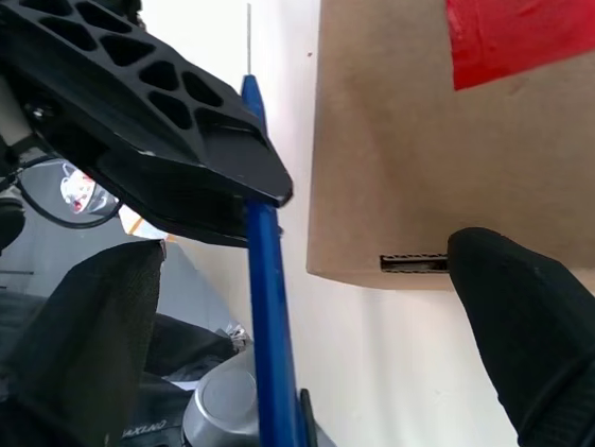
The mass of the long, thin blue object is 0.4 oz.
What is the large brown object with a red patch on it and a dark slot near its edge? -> A cardboard box
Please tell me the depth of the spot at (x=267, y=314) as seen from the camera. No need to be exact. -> 4 in
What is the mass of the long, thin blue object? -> 0.4 oz
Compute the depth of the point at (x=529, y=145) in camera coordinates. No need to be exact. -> 4 in
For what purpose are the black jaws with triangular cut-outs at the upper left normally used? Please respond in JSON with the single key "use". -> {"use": "gripping and holding objects"}
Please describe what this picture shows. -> A black robotic gripper holds a long, thin blue object above a white surface, beside a brown cardboard box with a red patch, while two dark fingertips appear at the sides of the view.
